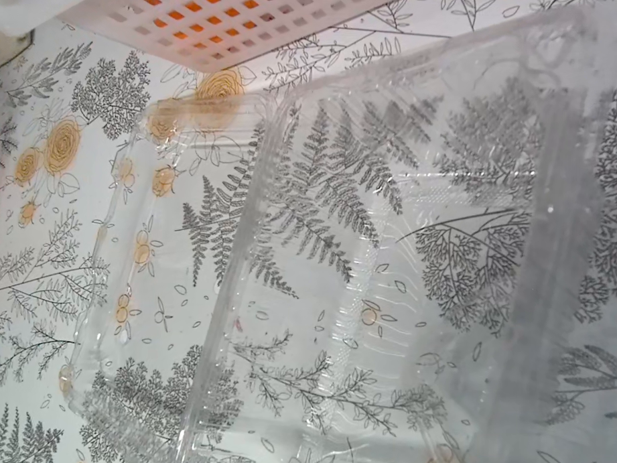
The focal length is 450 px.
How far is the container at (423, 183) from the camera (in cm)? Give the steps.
True size: about 16.4 cm
Opposite edges: (221, 288), (552, 377)
Apparent size = sqrt((552 - 221)^2 + (377 - 288)^2) = 343 px
Distance = focal length * true size / apparent size = 450 * 16.4 / 343 = 21.5 cm
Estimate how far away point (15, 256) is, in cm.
33.9
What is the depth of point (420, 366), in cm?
19.3
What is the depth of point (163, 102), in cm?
29.4
